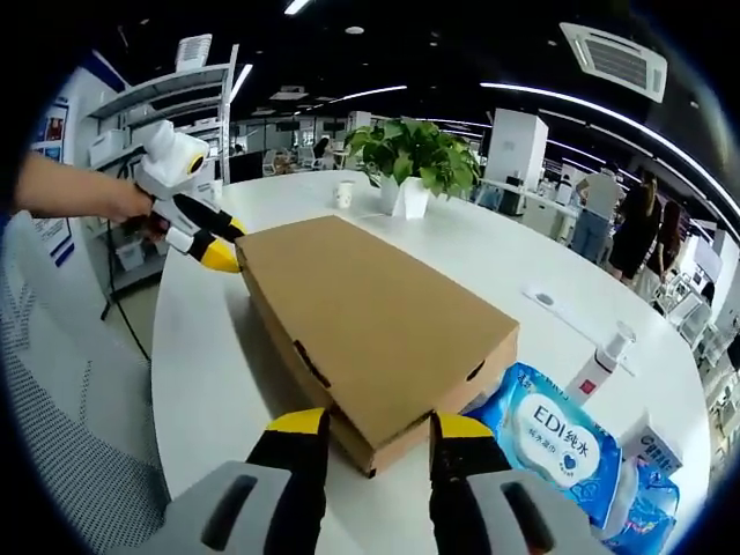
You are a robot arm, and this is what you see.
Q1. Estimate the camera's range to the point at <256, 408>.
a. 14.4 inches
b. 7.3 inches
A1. b

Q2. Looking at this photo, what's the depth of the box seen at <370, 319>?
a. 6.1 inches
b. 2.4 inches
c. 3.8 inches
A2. a

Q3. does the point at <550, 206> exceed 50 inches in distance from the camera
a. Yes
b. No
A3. a

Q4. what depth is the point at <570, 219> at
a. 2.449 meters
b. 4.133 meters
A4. a

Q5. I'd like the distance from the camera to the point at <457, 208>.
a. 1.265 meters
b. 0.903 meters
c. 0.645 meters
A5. b

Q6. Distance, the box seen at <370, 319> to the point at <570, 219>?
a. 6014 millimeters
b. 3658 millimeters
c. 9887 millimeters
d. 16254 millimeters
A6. b

